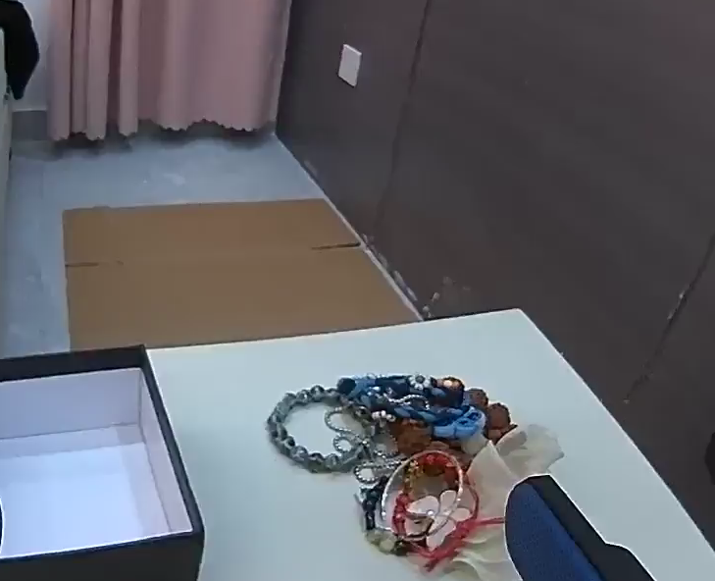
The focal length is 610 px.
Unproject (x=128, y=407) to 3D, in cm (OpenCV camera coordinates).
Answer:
(-12.2, 6.4, 30.4)

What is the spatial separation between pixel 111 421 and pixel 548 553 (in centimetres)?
27.4

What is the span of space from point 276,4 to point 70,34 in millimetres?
576

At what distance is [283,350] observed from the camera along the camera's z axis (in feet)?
1.313

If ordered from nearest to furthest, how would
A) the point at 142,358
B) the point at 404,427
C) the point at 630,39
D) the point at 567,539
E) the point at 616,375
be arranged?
the point at 567,539
the point at 142,358
the point at 404,427
the point at 630,39
the point at 616,375

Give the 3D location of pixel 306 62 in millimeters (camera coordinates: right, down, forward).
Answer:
(-129, -651, 1637)

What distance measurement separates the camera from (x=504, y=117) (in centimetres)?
97.6

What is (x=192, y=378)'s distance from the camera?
36.0 cm

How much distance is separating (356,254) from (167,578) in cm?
119.4

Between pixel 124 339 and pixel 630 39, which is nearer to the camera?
pixel 630 39

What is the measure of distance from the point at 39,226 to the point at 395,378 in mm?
1142

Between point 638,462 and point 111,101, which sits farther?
point 111,101

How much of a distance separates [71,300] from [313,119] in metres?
0.877

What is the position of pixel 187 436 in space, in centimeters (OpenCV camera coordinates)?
(-9.4, 8.2, 32.3)

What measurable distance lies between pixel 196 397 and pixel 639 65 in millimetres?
714

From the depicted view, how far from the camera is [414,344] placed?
17.13 inches

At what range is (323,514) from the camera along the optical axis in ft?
0.990

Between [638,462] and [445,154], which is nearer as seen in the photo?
[638,462]

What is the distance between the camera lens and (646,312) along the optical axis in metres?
0.756

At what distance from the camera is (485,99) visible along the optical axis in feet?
3.315

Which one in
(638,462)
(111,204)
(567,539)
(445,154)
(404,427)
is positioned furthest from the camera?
(111,204)

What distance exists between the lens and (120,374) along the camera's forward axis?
28.8 cm

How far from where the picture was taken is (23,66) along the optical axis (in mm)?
1151
